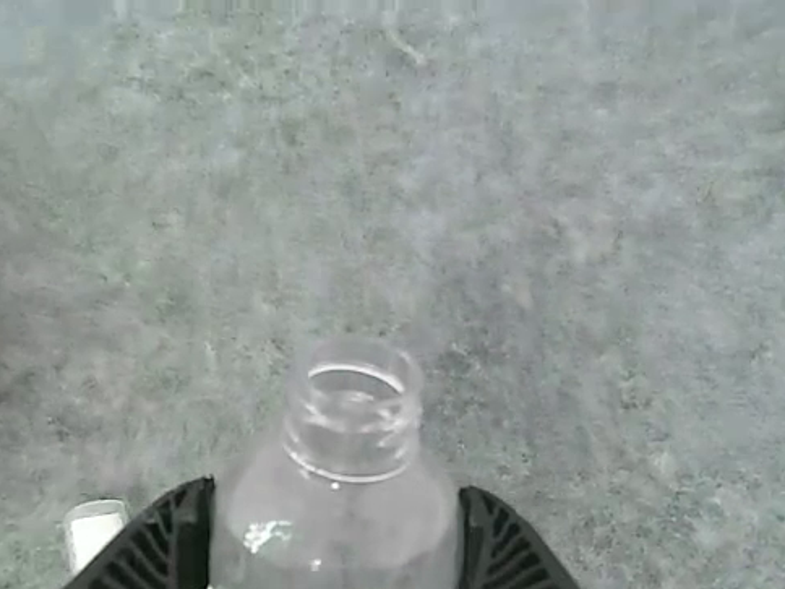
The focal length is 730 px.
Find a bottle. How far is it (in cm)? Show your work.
Location: (336, 534)
Opposite edges: (211, 558), (456, 558)
Apparent span = 456 - 211 = 245 px
Real span ≈ 4.1 cm
Depth = focal length × real span / apparent span = 730 × 4.1 / 245 = 12.2 cm
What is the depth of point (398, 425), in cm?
11.6
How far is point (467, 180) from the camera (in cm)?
27.0
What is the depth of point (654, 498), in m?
0.231
